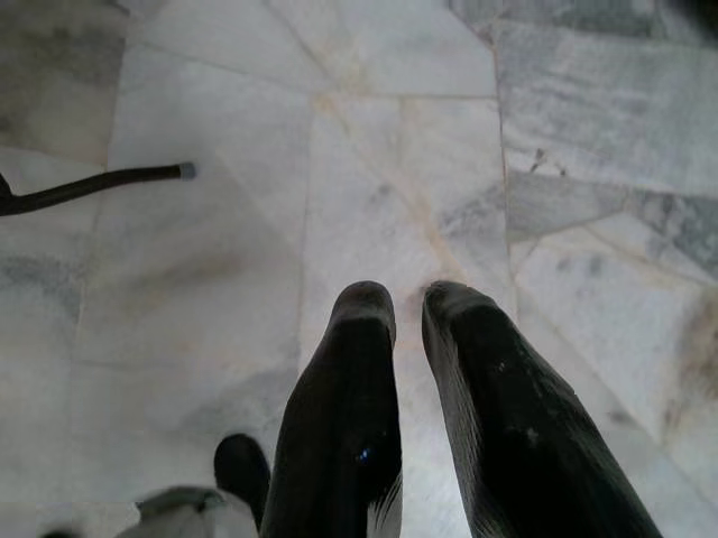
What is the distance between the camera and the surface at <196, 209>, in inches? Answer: 26.9
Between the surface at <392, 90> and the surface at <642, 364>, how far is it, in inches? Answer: 22.3
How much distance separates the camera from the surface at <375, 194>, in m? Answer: 0.698
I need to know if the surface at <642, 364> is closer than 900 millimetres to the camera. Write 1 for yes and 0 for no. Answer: 1
